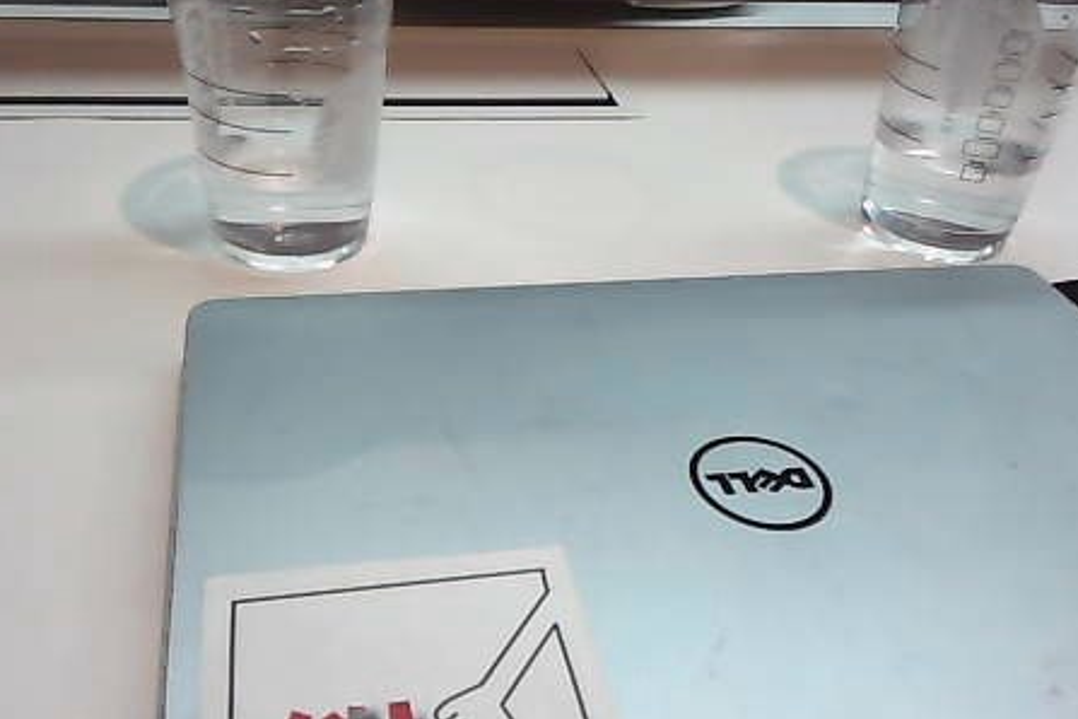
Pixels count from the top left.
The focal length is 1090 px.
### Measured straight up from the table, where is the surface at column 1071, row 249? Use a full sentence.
Measured up from the table, the surface at column 1071, row 249 is at 0.0 cm.

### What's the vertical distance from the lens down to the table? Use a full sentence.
The camera is 22.2 cm above the table.

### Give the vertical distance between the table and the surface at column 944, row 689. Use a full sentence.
The surface at column 944, row 689 is 1.9 cm above the table.

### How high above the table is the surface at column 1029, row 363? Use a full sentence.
The surface at column 1029, row 363 is 1.9 cm above the table.

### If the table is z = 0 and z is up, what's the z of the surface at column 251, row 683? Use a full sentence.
Relative to the table, the height of the surface at column 251, row 683 is 1.8 cm.

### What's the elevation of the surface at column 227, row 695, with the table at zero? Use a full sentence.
The surface at column 227, row 695 is 1.8 cm above the table.

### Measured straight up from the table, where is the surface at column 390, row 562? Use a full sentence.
Relative to the table, the height of the surface at column 390, row 562 is 1.9 cm.

